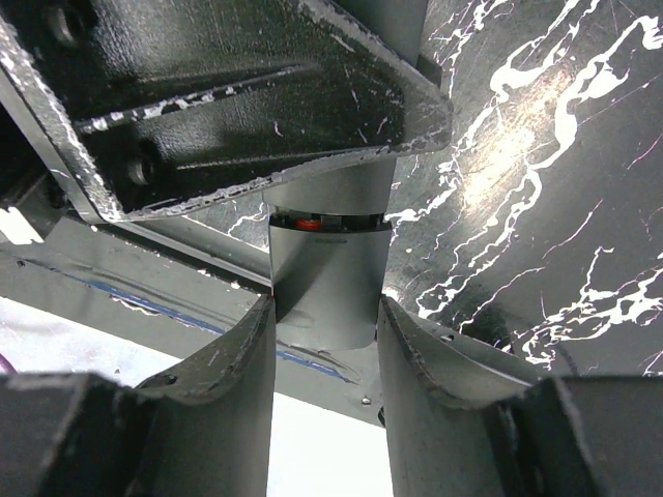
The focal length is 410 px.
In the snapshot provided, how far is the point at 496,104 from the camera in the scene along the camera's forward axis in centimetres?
22.7

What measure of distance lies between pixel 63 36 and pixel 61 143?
0.061ft

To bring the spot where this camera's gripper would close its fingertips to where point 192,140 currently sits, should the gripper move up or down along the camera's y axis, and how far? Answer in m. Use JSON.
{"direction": "up", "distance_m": 0.046}

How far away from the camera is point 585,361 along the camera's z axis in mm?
352

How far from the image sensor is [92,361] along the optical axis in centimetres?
40.8

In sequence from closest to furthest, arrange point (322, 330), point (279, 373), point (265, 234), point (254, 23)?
point (254, 23) → point (322, 330) → point (265, 234) → point (279, 373)

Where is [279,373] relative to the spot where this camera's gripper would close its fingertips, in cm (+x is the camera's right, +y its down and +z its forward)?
(-5.3, 9.7, 24.2)

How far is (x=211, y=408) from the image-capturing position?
6.0 centimetres

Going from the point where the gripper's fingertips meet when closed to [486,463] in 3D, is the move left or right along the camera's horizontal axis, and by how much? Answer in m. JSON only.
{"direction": "right", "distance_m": 0.021}

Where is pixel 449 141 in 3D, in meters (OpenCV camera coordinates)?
(0.027, -0.027, 0.098)

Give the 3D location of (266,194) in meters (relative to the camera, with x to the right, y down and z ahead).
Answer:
(-0.020, -0.017, 0.120)

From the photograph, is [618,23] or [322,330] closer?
[322,330]

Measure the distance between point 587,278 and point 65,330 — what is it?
0.45m

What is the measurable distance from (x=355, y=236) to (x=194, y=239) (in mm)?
219

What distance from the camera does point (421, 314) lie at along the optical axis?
33.3 cm

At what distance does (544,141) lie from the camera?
23.8cm

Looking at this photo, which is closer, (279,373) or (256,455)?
(256,455)

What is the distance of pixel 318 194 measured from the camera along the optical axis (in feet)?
0.38

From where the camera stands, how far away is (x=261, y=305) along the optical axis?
12.9 cm

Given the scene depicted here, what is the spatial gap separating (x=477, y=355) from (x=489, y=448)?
0.34m

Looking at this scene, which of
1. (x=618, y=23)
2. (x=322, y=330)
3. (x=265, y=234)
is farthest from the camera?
(x=265, y=234)

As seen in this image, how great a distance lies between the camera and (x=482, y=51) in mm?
212

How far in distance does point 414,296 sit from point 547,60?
18.2cm

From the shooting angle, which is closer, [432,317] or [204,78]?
[204,78]

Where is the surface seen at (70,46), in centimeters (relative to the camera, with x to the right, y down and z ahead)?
(-4.8, -3.8, 7.3)

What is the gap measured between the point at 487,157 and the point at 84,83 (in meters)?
0.22

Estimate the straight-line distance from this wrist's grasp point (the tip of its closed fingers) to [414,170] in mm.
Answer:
138
